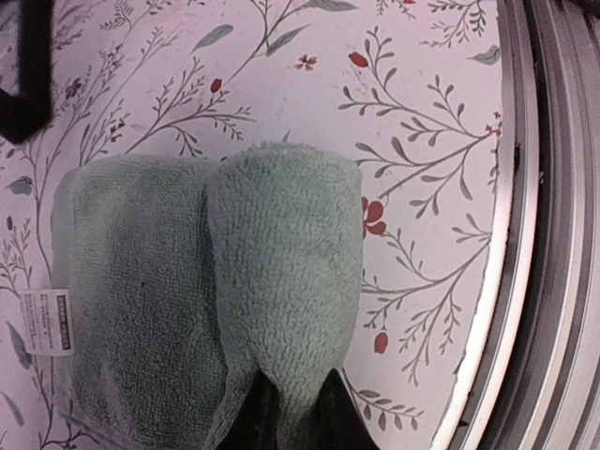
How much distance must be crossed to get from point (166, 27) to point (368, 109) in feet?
0.420

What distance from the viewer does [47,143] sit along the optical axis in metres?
0.145

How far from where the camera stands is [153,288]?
0.359ft

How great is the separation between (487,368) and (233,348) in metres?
0.123

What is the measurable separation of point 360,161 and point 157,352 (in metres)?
0.110

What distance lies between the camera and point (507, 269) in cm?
13.6

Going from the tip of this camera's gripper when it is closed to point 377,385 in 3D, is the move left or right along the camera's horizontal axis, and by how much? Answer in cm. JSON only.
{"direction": "right", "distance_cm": 3.1}

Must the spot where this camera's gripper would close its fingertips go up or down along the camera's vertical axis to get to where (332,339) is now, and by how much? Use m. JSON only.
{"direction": "up", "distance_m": 0.019}

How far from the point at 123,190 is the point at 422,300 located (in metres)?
0.130

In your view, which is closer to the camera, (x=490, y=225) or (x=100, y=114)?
(x=490, y=225)

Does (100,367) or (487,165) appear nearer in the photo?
(100,367)

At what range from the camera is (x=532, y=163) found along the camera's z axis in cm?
14.3

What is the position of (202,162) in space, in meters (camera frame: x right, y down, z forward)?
(-0.038, -0.023, 0.123)

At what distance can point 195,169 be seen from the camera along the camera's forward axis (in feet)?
0.392

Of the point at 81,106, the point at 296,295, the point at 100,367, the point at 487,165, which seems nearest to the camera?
the point at 296,295

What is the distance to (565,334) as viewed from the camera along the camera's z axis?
0.108m

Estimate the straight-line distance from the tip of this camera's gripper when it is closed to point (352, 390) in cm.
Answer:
3.1

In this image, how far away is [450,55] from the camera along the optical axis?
0.139 metres

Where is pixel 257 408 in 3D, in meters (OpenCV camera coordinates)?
(-0.010, 0.047, 0.070)

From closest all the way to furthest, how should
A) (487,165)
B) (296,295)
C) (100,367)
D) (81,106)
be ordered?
(296,295), (100,367), (487,165), (81,106)

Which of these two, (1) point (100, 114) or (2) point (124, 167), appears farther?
(1) point (100, 114)

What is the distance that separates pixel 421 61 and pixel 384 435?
17.2cm

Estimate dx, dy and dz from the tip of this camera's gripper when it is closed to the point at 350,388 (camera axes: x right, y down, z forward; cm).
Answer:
(2.0, 1.4, 1.8)

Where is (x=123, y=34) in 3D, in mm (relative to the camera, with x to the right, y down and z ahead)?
(-109, -117, 157)

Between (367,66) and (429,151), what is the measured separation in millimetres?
52

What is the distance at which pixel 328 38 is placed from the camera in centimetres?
14.4

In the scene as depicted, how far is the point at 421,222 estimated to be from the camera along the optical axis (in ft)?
0.404
